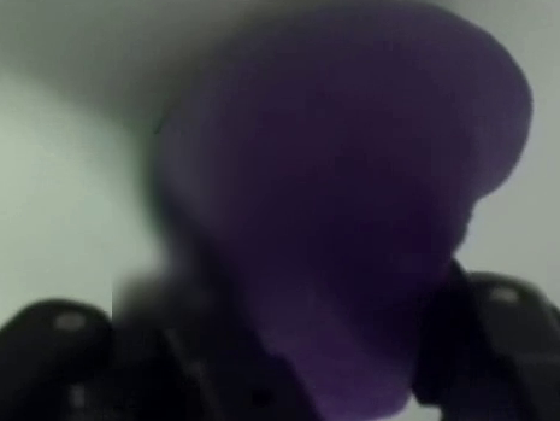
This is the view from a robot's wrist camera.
lens-to-spot at pixel [265, 193] distance (cm): 14.0
the spot at pixel [323, 35] / the purple plush toy at pixel [345, 124] distance (cm): 1.9
closer to viewer the purple plush toy at pixel [345, 124] vs the spot at pixel [77, 212]: purple plush toy at pixel [345, 124]
depth of the spot at pixel [323, 35] (cm): 15.2
the spot at pixel [323, 275] vs the spot at pixel [223, 344] depth delta (cm): 2.6
farther one between the spot at pixel [417, 208] and the spot at pixel [107, 186]: spot at pixel [107, 186]
measured distance the spot at pixel [323, 275] to the spot at pixel [107, 186] (cm): 6.3
